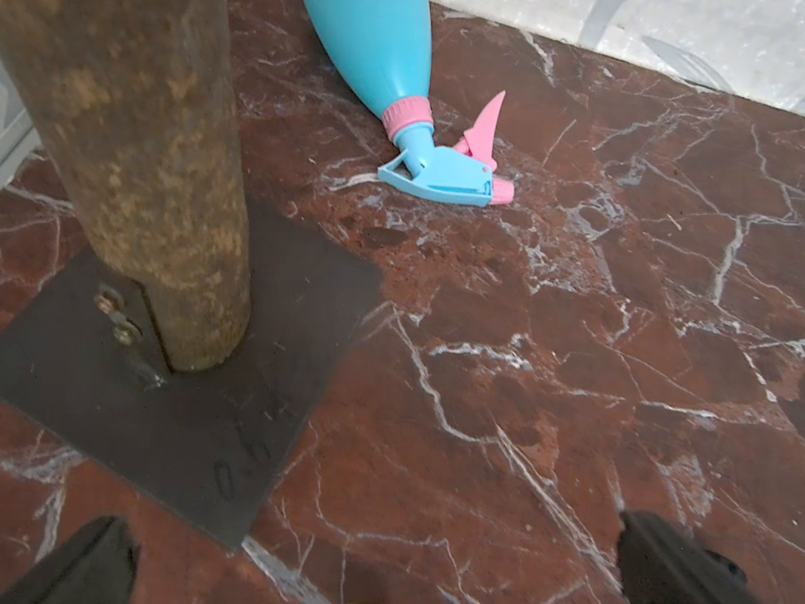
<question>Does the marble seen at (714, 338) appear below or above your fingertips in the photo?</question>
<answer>In the photo, the marble seen at (714, 338) is above the fingertips.</answer>
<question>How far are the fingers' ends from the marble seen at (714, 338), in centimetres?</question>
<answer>I'd put it at 28.4 centimetres.</answer>
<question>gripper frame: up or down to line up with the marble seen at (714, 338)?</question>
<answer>It's down in the gripper's frame.</answer>
